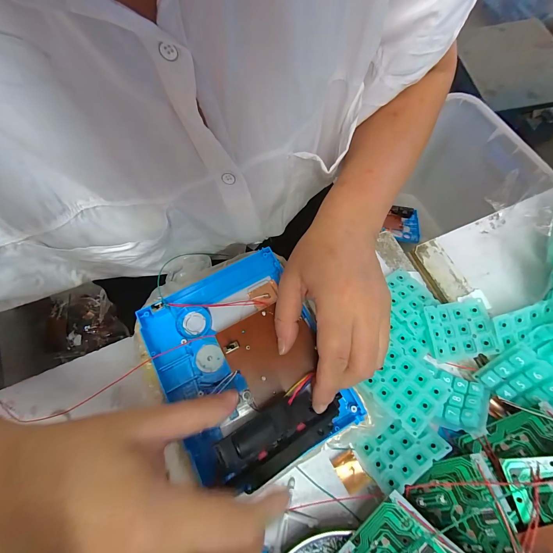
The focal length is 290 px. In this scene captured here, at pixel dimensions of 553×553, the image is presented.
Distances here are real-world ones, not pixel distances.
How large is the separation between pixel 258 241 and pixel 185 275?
8.2 centimetres

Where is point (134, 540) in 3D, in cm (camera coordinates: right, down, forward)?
(-5.9, 11.1, 12.0)

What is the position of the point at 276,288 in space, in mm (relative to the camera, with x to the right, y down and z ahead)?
(0, 11, 267)

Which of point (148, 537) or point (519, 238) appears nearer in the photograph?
point (148, 537)

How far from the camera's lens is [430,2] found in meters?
0.210

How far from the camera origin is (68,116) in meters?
0.168

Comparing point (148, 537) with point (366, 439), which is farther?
point (366, 439)

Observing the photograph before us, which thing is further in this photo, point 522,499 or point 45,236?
point 45,236

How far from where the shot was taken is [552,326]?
0.756ft

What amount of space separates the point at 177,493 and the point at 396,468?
0.166 metres

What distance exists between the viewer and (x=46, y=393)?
27.3cm

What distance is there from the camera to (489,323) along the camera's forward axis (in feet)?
0.839

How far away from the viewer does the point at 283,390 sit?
23.1 cm

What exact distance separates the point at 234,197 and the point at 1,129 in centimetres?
14.8

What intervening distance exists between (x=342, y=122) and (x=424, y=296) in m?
0.187

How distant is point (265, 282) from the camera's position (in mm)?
271

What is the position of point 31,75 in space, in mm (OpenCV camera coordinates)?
(-129, -106, 151)

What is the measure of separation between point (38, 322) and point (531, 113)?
6.400ft

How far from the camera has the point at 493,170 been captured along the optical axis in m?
0.793

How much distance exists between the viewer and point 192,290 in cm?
26.5

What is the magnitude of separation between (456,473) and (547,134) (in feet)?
4.807

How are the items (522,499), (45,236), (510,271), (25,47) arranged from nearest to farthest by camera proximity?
(25,47) → (522,499) → (45,236) → (510,271)

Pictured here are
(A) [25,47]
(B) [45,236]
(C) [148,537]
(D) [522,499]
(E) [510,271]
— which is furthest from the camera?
(E) [510,271]
